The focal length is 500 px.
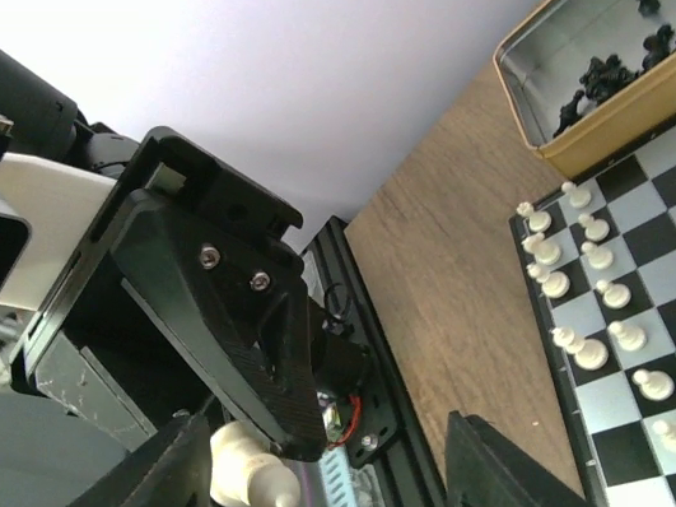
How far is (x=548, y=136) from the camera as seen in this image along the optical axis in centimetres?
47.6

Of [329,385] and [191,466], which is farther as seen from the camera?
[329,385]

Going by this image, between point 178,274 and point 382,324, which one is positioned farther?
point 382,324

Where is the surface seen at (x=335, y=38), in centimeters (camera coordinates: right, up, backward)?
(-0.4, 27.8, -64.7)

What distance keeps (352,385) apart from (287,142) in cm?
36.4

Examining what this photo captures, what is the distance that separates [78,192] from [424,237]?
0.45m

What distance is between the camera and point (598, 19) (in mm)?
494

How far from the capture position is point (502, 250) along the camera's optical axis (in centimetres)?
46.4

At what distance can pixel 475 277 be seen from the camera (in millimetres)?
474

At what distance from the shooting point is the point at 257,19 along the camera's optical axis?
2.025 feet

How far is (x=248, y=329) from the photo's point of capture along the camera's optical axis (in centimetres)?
16.0

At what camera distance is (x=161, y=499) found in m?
0.07

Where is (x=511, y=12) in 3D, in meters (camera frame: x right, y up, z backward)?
(0.230, 0.321, -0.672)

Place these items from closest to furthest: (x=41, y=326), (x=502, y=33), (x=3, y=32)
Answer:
(x=41, y=326)
(x=3, y=32)
(x=502, y=33)

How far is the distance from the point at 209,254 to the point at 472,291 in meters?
0.36

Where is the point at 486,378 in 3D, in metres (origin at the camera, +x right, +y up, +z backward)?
(0.122, -0.103, -0.410)

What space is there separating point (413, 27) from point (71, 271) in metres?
0.62

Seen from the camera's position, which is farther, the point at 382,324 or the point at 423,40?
the point at 423,40

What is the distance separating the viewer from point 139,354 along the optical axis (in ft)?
0.50

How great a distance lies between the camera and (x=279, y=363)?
136mm

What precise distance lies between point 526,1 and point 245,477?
73.5 cm

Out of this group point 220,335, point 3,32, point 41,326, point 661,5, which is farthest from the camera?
point 3,32

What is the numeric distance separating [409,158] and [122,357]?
57.7 cm
